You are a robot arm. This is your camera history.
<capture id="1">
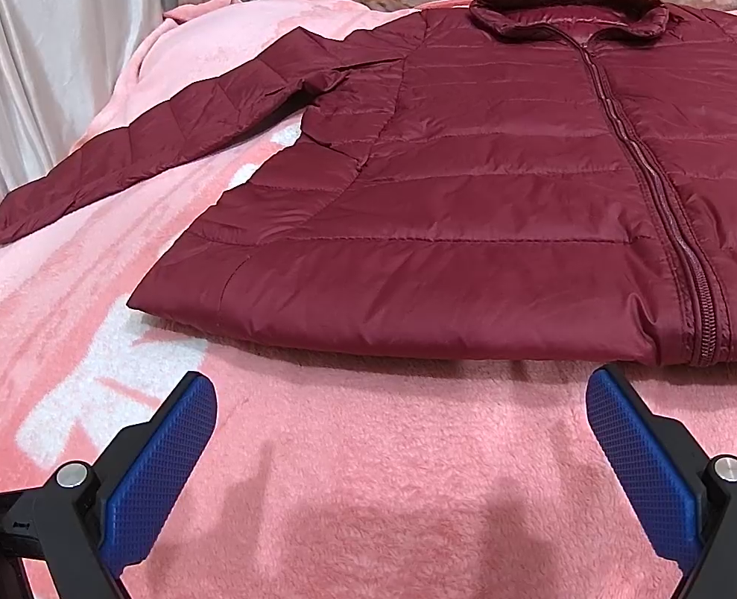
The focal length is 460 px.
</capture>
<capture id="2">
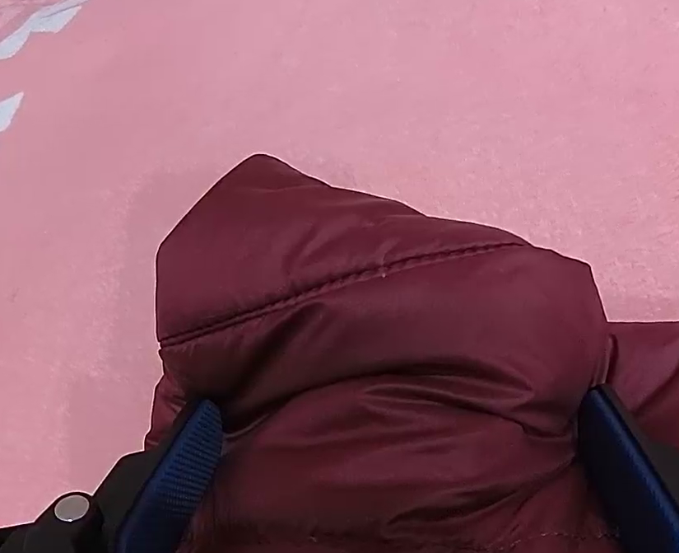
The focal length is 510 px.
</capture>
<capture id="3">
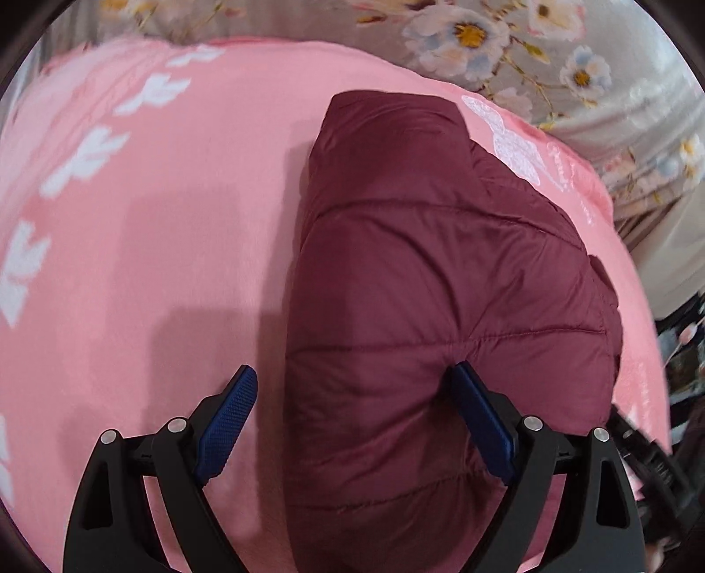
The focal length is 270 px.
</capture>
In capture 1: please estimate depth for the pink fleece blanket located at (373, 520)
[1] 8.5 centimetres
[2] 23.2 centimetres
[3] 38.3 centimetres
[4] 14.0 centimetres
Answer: [4] 14.0 centimetres
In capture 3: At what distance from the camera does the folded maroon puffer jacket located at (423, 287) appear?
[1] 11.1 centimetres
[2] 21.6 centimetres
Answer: [1] 11.1 centimetres
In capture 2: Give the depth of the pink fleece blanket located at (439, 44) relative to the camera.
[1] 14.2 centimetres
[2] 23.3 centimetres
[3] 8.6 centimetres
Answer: [2] 23.3 centimetres
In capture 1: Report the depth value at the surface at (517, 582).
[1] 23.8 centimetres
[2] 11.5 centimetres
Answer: [2] 11.5 centimetres
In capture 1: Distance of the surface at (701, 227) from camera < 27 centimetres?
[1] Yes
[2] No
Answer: [1] Yes
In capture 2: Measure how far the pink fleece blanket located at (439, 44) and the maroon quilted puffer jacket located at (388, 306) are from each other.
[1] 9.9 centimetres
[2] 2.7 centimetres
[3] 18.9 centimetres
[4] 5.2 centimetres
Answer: [3] 18.9 centimetres
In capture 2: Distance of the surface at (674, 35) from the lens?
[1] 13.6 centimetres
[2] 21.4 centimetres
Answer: [2] 21.4 centimetres
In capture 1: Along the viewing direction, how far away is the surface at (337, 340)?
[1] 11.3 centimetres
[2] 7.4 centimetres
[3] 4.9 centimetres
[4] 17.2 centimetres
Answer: [4] 17.2 centimetres
